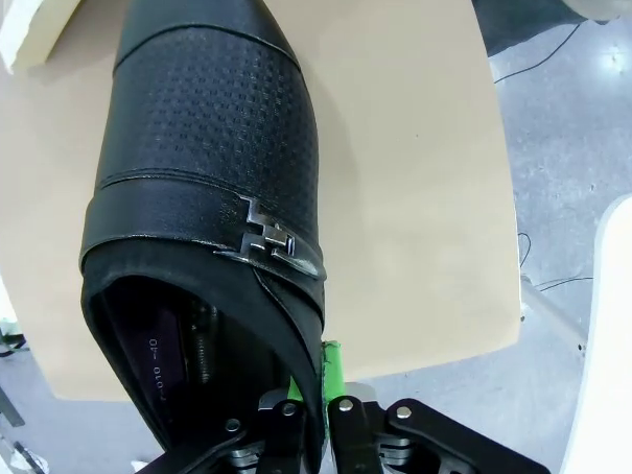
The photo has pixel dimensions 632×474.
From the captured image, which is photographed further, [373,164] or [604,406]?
[604,406]

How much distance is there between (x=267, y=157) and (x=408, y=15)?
24.5cm

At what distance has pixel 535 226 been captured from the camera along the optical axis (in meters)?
1.17

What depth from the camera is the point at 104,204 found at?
9.7 cm

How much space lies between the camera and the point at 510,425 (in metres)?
1.38

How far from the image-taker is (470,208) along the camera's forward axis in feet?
1.03

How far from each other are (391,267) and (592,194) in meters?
1.26

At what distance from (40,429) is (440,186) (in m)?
2.49

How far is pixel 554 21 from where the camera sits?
0.45 meters

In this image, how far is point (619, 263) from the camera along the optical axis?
0.31 m

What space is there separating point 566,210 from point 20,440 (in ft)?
10.67

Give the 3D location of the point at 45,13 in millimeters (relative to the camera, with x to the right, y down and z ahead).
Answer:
(-212, -176, 202)

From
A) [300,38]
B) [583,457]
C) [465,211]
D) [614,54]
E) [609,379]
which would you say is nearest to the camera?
[300,38]

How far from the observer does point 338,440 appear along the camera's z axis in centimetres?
8.5

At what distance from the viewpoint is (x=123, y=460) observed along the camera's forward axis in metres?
1.58

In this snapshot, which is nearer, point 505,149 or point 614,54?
point 505,149

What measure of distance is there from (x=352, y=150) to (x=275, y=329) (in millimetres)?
232

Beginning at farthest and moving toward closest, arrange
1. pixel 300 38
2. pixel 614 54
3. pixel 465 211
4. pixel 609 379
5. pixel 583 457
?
pixel 614 54
pixel 583 457
pixel 609 379
pixel 465 211
pixel 300 38

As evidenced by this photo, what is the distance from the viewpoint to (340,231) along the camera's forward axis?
325 millimetres

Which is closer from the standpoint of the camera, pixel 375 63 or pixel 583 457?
pixel 375 63

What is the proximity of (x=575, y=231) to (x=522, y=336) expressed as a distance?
450mm

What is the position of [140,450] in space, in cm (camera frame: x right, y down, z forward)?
(-88.4, 106.8, 154.5)

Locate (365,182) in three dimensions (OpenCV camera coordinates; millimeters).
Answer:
(41, -46, 314)
